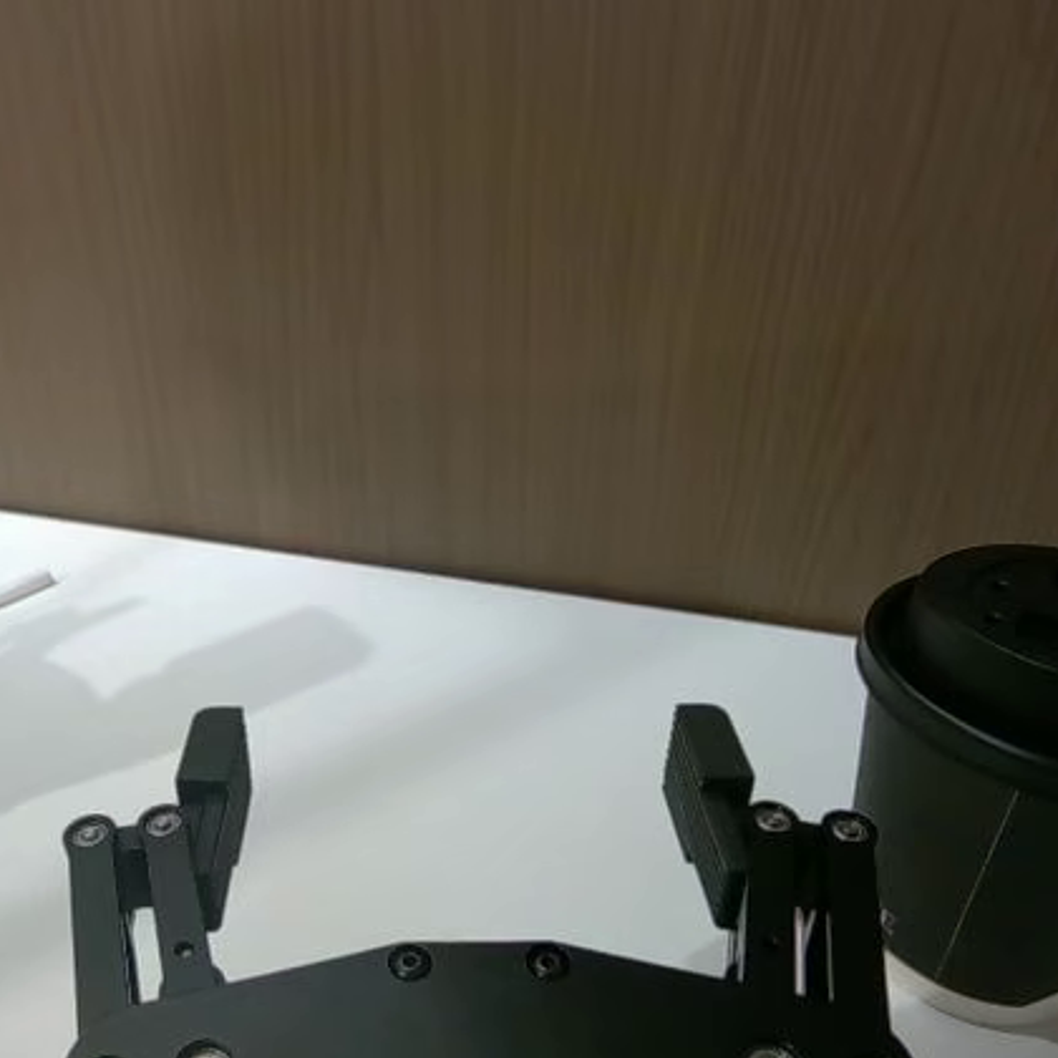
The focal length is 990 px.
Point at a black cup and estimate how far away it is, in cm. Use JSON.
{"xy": [1026, 782], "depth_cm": 20.3}
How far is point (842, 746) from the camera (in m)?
0.36
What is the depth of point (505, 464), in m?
0.42
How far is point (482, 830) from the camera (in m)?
0.33
